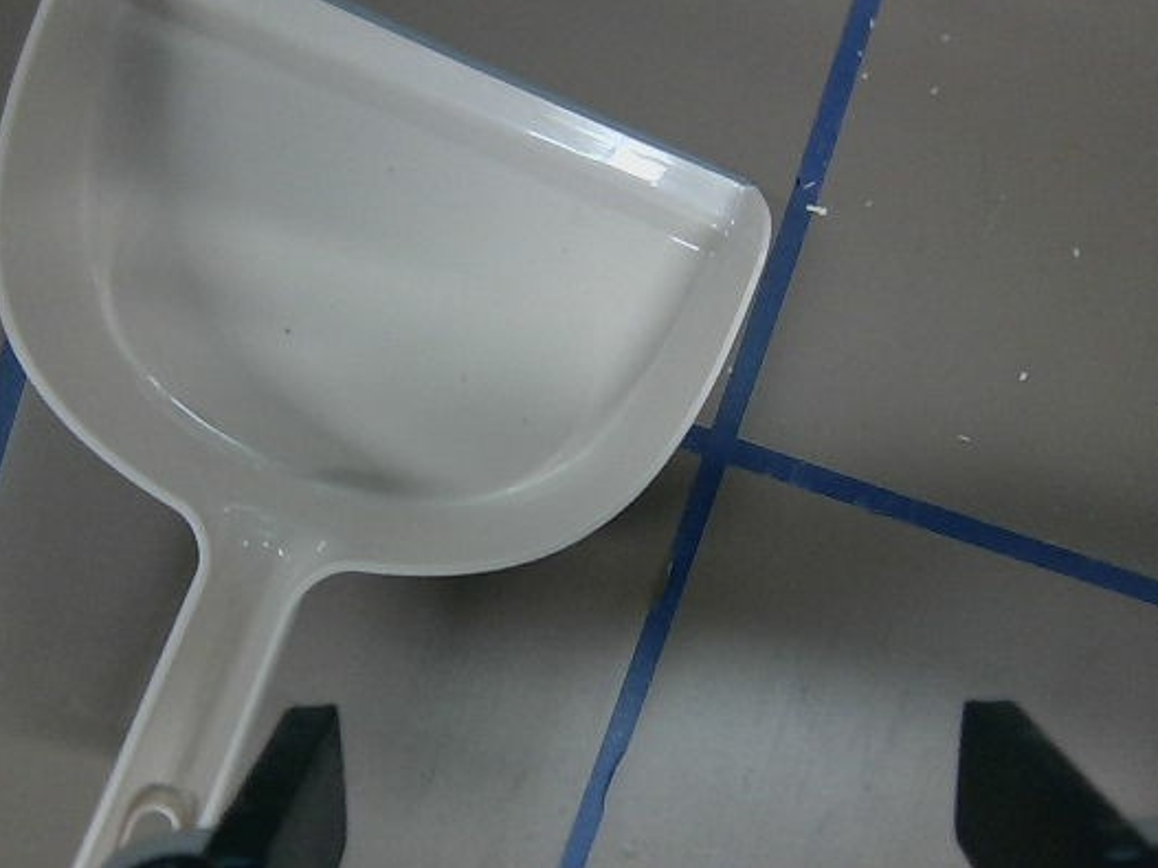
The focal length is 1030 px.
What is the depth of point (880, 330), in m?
0.382
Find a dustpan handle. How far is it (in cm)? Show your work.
Position in the image: (174, 768)
Endpoints: (138, 706), (243, 746)
Size in the image = sqrt((243 - 138)**2 + (746 - 706)**2) = 112 px
Real size ~ 3.1 cm
Distance from the camera = focal length * real size / size in the image = 1030 * 3.1 / 112 = 28.5 cm
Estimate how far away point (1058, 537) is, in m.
0.404
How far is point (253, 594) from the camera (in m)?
0.299
